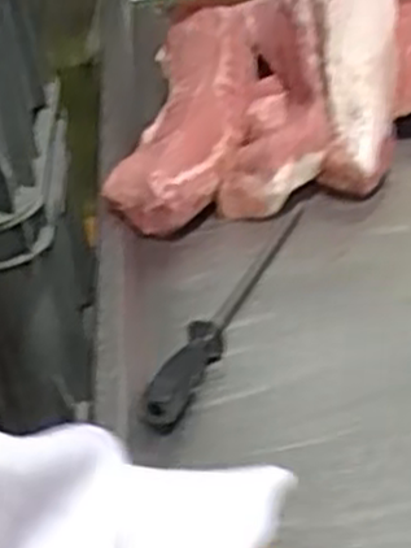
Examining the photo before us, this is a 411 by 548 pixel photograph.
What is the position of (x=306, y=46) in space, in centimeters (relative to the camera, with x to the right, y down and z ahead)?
(13.1, -29.3, 126.0)

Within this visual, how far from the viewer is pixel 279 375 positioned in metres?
0.855

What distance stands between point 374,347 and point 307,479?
18.9 cm

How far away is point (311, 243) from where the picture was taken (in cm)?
104.3

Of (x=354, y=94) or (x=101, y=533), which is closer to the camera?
(x=101, y=533)

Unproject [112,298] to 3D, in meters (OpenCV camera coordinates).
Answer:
(-0.097, 0.025, 1.007)

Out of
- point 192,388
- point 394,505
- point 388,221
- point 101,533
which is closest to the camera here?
point 101,533

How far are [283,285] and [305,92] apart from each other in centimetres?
34.7

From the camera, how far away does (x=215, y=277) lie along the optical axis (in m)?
1.028

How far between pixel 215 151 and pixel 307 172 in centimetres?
13.1

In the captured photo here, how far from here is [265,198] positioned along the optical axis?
1.096 meters

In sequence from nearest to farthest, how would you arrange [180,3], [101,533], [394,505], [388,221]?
1. [101,533]
2. [394,505]
3. [388,221]
4. [180,3]

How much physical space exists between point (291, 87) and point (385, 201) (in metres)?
0.240

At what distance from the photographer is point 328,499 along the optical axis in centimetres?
72.1

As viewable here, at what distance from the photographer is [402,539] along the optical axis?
0.680 meters

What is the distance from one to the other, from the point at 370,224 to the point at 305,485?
1.388ft

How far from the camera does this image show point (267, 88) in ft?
4.257

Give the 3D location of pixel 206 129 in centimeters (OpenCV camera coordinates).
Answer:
(0.2, -18.2, 123.0)

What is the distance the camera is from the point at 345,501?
0.720m

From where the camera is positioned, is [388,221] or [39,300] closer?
[39,300]

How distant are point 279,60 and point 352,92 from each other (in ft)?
0.746

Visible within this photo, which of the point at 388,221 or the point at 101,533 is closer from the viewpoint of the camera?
the point at 101,533

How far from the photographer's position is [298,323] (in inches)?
36.43
